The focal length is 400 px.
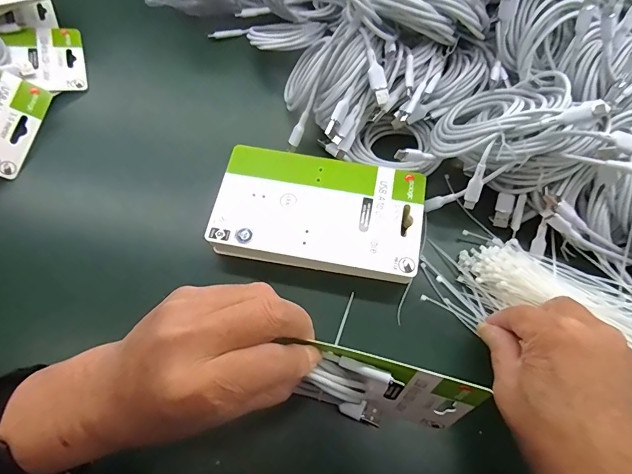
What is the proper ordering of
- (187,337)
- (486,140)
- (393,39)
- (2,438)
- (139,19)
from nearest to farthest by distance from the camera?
(187,337) < (2,438) < (486,140) < (393,39) < (139,19)

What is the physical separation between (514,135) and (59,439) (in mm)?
362

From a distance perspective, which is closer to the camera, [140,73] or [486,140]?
[486,140]

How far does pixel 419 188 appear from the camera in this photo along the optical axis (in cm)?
36.2

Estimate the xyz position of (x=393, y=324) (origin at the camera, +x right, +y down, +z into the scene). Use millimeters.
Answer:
(65, 73, 339)

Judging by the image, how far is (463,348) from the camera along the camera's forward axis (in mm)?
326

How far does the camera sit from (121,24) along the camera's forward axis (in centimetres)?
55.4

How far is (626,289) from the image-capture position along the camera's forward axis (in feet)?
1.075

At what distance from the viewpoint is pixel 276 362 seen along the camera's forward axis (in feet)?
0.665

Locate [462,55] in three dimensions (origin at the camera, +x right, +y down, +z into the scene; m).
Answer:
(0.138, -0.171, 0.381)

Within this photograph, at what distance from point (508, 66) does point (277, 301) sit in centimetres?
31.3

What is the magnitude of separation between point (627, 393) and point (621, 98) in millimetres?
237

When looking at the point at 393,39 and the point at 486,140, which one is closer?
the point at 486,140

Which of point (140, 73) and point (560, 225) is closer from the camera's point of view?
point (560, 225)

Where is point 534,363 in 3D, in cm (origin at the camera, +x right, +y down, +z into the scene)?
(13.2, 7.6, 24.5)

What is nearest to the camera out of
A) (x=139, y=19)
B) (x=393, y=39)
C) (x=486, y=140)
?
(x=486, y=140)

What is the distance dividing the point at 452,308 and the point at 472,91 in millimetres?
200

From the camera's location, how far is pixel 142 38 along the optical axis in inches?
22.88

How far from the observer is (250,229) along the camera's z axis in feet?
1.144

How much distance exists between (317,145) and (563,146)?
216 millimetres

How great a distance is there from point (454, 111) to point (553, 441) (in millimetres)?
272

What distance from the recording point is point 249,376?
0.198 metres

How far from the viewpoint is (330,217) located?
13.83 inches
